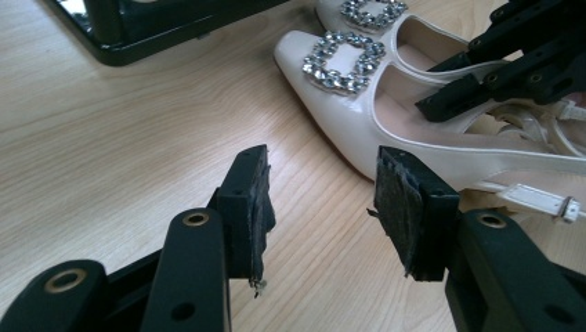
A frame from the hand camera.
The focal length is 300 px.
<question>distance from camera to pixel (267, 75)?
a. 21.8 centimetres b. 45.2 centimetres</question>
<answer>a</answer>
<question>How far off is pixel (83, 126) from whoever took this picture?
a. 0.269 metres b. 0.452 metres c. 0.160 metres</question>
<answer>c</answer>
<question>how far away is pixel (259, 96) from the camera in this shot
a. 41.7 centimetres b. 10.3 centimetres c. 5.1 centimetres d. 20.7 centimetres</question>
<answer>d</answer>
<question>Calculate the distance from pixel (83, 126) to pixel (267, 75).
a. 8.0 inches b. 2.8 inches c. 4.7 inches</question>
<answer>c</answer>
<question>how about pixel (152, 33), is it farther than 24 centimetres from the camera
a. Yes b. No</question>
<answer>b</answer>
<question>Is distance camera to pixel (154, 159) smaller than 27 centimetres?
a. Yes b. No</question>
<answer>a</answer>
